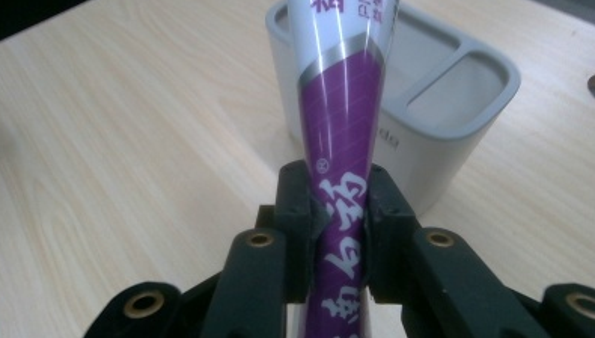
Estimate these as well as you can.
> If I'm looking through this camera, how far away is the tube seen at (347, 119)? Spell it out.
eighty-one millimetres
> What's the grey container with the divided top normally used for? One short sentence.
It's normally used to hold and sort small items upright.
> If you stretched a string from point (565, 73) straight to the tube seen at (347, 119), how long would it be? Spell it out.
three hundred fifty-one millimetres
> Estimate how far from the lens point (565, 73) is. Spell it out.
three hundred fourteen millimetres
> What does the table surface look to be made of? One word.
Wood
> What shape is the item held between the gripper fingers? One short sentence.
It's long and narrow, like a slim tube.
